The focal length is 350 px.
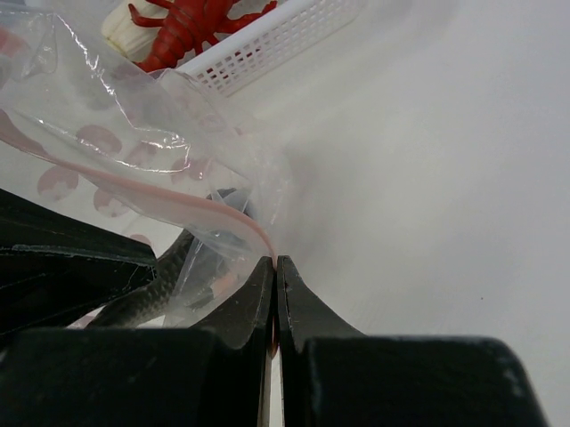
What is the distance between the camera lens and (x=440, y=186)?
339 millimetres

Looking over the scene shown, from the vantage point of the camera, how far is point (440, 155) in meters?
0.347

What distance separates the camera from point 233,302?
93 millimetres

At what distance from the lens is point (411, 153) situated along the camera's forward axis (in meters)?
0.353

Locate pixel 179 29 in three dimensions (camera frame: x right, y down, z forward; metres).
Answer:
(-0.114, -0.202, 0.374)

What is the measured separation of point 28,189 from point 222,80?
0.283 meters

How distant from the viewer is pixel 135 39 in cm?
40.5

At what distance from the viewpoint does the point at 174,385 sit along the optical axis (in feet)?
0.100

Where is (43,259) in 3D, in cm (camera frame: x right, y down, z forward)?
(-7.6, 1.4, 10.9)

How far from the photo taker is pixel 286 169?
374 millimetres

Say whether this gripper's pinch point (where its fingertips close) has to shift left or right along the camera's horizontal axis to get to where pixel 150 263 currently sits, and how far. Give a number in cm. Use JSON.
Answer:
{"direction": "left", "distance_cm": 5.0}

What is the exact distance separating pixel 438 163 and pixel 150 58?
0.328m

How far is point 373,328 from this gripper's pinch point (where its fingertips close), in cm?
20.5

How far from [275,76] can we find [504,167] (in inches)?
10.36

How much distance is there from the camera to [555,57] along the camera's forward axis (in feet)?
1.151

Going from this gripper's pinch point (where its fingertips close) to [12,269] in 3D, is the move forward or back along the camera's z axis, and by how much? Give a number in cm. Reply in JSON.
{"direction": "back", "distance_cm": 4.4}

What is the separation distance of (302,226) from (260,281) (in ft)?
0.806

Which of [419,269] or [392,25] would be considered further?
[392,25]

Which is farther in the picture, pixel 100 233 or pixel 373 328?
pixel 373 328

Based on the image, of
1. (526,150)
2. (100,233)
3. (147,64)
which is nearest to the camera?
(100,233)

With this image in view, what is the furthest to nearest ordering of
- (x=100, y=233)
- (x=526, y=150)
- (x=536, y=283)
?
(x=526, y=150) → (x=536, y=283) → (x=100, y=233)

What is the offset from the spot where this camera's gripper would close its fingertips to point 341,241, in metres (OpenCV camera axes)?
(0.059, 0.004, 0.194)

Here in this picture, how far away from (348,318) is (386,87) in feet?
0.809

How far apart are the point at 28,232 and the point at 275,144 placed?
0.984 feet

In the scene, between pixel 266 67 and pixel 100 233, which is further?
pixel 266 67

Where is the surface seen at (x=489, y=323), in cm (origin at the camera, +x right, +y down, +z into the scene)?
(17.7, 9.3, 29.9)

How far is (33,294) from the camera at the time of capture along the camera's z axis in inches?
4.52
